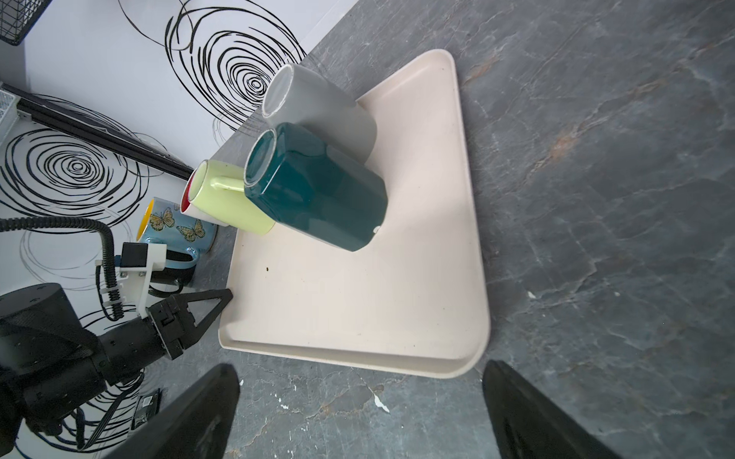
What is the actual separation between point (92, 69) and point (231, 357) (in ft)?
2.253

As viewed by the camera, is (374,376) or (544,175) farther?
(374,376)

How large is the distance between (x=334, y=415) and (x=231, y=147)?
61.8 centimetres

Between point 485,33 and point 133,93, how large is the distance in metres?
0.793

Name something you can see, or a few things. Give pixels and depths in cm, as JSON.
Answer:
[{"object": "grey mug", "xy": [318, 107], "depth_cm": 24.7}, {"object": "dark teal mug", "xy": [318, 191], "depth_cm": 20.4}]

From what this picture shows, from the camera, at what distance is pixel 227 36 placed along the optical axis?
0.512 meters

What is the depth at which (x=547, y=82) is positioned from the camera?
0.604ft

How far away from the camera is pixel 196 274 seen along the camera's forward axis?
1.821 ft

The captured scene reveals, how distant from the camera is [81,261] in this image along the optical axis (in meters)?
0.628

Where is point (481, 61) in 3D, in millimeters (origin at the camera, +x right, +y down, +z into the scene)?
(107, -137, 226)

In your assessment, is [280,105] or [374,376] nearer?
[374,376]

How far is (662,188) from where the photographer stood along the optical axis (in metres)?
0.132

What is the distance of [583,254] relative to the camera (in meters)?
0.145

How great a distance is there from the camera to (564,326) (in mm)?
142

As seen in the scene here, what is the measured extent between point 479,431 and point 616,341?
3.42 inches

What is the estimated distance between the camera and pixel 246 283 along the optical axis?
0.392 meters

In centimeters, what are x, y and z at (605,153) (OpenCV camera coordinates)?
(14.5, -4.1, 15.1)

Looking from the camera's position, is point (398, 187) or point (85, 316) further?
point (85, 316)
